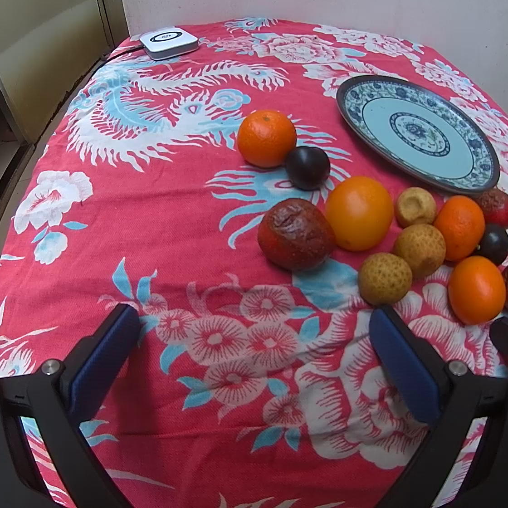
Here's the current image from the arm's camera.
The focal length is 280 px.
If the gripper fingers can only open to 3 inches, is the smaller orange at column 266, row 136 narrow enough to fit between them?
yep
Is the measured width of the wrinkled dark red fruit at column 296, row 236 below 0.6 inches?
nope
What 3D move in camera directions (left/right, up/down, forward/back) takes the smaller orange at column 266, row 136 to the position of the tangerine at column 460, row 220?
3.7 inches right, 1.8 inches down and 1.4 inches back
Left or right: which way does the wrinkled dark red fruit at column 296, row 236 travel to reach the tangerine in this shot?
right
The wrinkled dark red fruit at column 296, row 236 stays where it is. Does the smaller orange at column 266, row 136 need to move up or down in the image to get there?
down
